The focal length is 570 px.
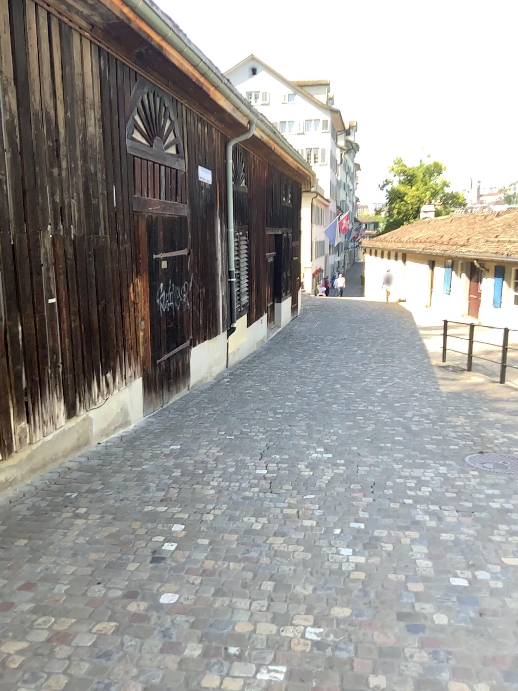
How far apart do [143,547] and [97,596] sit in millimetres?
601

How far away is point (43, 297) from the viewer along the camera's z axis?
4.87 m

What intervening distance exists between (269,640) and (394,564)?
1.04m

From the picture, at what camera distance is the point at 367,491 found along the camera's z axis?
15.0ft

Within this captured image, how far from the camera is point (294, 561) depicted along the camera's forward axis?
133 inches

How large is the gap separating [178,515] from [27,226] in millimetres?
2588

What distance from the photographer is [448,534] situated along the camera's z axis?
3.74 metres

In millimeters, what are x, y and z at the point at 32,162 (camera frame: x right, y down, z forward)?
(-1868, -1488, 4711)

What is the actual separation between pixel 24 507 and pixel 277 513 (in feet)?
6.07

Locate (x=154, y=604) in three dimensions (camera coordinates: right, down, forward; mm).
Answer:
(-532, 1306, 2873)

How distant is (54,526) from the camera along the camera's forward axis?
12.7ft

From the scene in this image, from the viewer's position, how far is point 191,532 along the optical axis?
380 cm

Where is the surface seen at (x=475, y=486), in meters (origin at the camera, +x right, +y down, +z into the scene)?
(1.76, 1.17, 4.72)

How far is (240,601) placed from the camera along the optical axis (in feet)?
9.53

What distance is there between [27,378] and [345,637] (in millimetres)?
3288

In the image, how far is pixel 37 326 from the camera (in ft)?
15.8

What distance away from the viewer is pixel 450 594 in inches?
117
